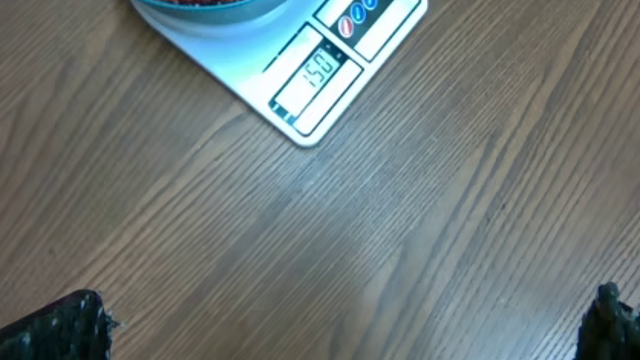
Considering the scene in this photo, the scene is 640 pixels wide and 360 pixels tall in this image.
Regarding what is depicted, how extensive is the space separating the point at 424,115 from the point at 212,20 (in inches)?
6.66

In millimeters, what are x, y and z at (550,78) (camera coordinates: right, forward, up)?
(182, 377, 80)

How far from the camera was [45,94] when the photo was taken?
381 mm

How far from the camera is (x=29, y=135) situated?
1.240ft

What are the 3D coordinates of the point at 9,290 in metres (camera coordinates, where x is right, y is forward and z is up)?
(-0.216, 0.366, -0.076)

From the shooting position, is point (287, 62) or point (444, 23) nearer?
point (287, 62)

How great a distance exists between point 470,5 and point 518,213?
0.169 metres

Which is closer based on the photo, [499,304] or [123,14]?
[499,304]

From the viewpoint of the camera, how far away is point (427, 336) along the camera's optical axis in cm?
35.7

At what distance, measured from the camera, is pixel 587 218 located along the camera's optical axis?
0.365m

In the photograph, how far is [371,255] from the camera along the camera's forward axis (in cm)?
36.4

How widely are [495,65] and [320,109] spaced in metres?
0.144

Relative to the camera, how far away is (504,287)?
0.360 metres

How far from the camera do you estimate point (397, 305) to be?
360 mm

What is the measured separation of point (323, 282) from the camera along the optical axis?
0.362 meters

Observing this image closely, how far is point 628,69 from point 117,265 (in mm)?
418

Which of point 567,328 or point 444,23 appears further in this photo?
point 444,23

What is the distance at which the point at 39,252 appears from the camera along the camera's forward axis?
0.368 meters

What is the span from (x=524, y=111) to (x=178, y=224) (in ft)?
0.899

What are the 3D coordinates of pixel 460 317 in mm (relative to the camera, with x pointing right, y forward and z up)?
(101, 358, -98)

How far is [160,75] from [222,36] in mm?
64
